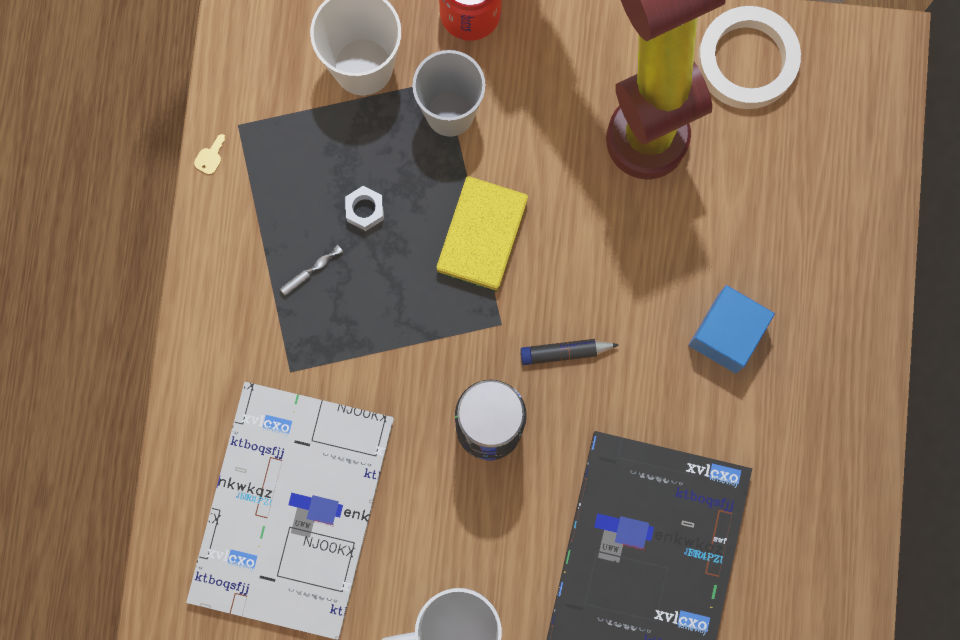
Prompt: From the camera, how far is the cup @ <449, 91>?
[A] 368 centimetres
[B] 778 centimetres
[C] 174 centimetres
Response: C

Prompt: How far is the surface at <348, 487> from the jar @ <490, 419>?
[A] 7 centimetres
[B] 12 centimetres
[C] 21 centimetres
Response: C

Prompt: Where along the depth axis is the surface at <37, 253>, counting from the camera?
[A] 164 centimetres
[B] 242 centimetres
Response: B

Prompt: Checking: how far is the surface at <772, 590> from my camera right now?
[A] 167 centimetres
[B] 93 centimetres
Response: A

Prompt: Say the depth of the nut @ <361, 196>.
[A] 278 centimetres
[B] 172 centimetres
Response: B

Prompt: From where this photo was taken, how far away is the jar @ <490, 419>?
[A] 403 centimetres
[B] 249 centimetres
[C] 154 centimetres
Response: C

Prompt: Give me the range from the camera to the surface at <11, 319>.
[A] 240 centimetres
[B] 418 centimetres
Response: A

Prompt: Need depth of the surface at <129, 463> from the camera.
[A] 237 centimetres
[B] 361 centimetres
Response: A

